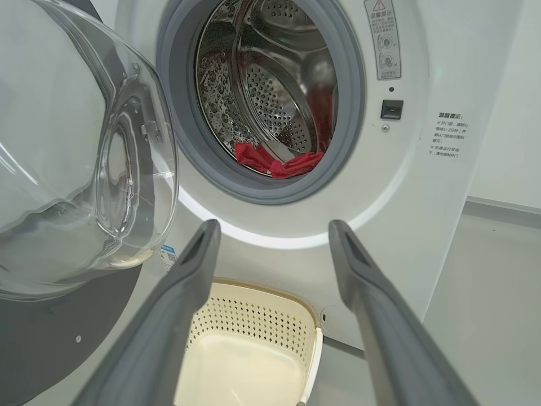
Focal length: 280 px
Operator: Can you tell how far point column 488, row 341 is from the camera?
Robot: The range from the camera to point column 488, row 341 is 0.526 metres.
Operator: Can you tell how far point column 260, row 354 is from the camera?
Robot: The range from the camera to point column 260, row 354 is 0.528 metres.
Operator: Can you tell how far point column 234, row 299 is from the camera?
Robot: The range from the camera to point column 234, row 299 is 0.535 metres.
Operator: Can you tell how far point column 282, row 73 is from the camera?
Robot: The range from the camera to point column 282, row 73 is 0.738 metres.
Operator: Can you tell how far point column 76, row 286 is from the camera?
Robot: The range from the camera to point column 76, row 286 is 0.250 metres.
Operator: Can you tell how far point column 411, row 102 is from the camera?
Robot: The range from the camera to point column 411, row 102 is 0.305 metres.
